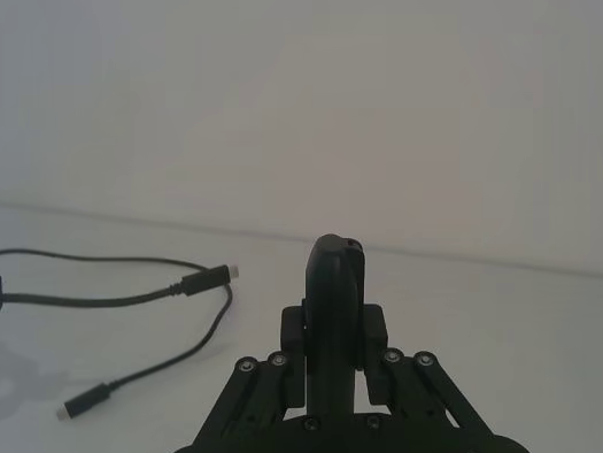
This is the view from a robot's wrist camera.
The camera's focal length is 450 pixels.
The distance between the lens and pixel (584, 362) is 32.7 centimetres.
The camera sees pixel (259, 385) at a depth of 13.8 centimetres.
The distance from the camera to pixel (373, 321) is 15.7 centimetres.
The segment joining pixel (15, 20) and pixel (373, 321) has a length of 58.5 centimetres.
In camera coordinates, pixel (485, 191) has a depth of 49.4 centimetres.
